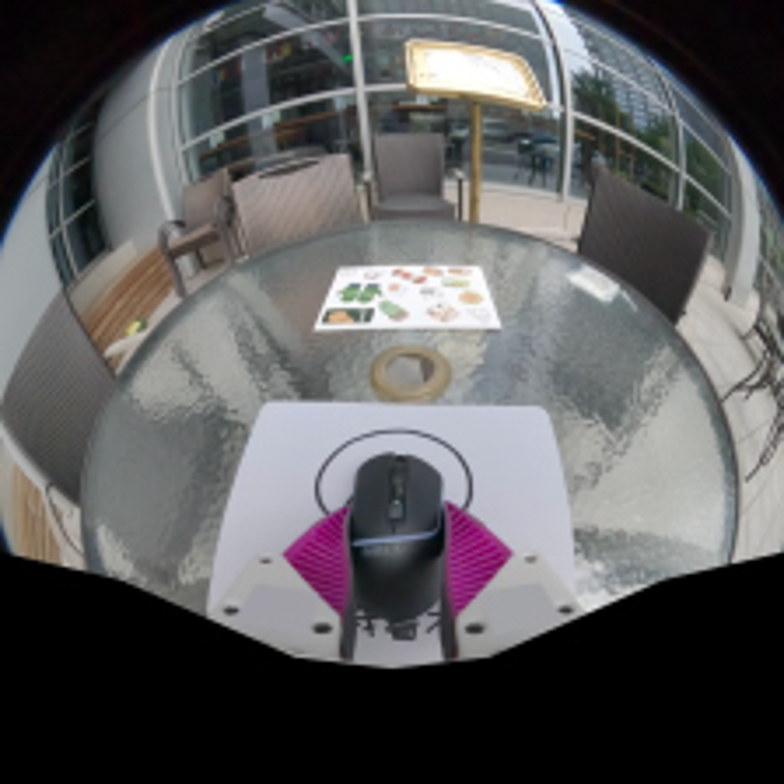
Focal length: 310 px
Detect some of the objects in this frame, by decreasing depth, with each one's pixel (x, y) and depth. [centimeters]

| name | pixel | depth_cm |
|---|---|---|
| brown wicker chair | [208, 211] | 198.2 |
| brown wicker chair | [407, 166] | 181.4 |
| brown wicker chair | [302, 197] | 99.8 |
| white sheet with pictures | [358, 295] | 39.0 |
| beige ring | [425, 393] | 27.4 |
| white board | [302, 460] | 23.8 |

